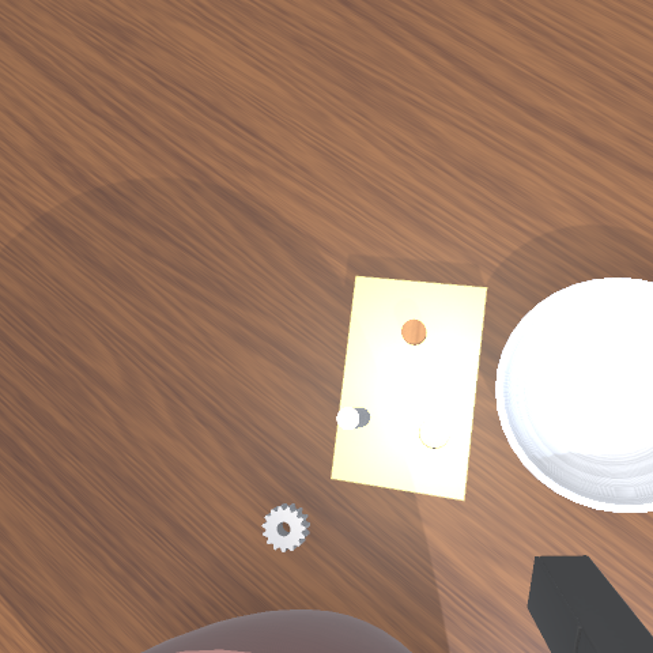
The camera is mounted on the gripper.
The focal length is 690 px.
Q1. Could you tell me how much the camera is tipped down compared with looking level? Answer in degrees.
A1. 78°

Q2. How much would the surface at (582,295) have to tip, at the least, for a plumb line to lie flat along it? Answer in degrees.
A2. 35°

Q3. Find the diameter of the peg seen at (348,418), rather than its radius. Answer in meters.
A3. 0.01 m

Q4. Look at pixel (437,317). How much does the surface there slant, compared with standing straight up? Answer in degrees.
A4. 90°

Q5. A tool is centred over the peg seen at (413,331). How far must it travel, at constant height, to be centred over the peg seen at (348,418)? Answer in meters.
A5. 0.04 m

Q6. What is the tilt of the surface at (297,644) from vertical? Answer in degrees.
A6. 5°

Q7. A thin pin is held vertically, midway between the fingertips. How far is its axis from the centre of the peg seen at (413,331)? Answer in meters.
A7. 0.06 m

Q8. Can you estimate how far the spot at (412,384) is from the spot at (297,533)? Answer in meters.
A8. 0.08 m

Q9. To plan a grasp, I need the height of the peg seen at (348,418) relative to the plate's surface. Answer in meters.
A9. 0.04 m

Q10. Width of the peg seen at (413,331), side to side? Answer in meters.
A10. 0.01 m

